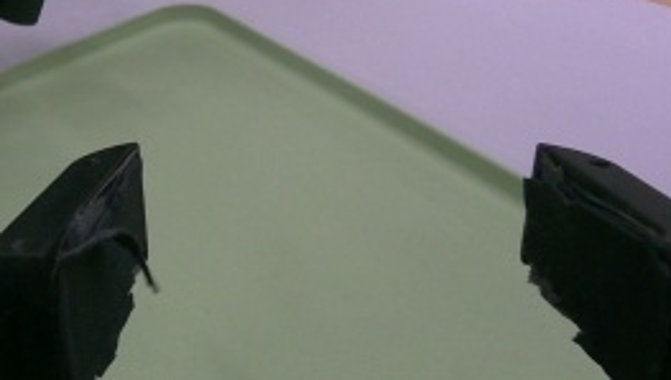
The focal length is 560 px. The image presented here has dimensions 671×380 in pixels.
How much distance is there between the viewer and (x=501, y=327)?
220 mm

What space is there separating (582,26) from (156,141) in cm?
28.9

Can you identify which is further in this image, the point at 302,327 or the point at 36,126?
the point at 36,126

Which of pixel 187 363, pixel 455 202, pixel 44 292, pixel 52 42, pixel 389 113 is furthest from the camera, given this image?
pixel 52 42

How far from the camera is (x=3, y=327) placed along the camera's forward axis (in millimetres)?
64

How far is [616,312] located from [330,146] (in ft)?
0.722

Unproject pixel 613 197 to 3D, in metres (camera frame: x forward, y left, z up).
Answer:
(0.083, -0.039, -0.001)

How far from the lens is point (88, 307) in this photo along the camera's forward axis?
0.236ft

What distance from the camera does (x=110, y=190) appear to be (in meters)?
0.082

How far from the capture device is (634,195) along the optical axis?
0.272 ft

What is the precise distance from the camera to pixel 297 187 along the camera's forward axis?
273 mm

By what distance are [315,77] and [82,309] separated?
10.74 inches

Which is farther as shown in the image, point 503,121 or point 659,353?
point 503,121

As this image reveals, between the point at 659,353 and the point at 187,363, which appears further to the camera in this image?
the point at 187,363

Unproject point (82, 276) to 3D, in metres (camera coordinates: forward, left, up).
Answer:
(0.070, 0.033, -0.011)

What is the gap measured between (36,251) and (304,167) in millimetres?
220

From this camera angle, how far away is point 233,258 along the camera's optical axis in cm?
24.3

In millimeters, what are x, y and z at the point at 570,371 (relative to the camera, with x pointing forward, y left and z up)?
(207, -82, -63)

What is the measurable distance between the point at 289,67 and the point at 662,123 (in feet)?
0.685

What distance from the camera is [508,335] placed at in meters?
0.217

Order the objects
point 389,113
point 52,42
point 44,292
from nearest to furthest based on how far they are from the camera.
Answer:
point 44,292 → point 389,113 → point 52,42

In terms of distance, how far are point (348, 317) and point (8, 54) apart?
312mm

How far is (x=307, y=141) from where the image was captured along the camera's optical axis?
0.970ft
